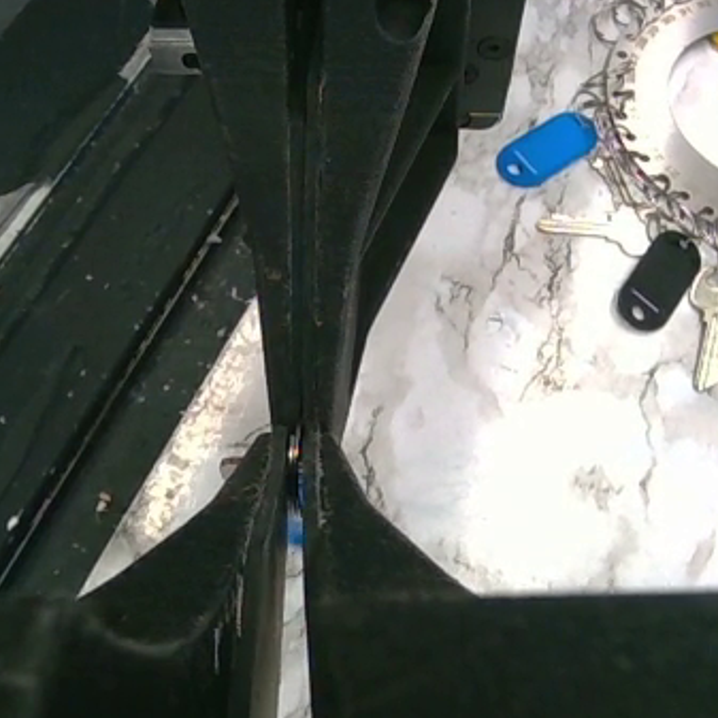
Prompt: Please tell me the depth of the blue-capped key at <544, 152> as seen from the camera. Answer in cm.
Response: 35 cm.

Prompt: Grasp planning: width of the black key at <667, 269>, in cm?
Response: 2 cm.

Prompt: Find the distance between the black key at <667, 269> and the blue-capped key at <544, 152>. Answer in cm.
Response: 7 cm.

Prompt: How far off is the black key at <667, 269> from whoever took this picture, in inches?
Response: 13 in.

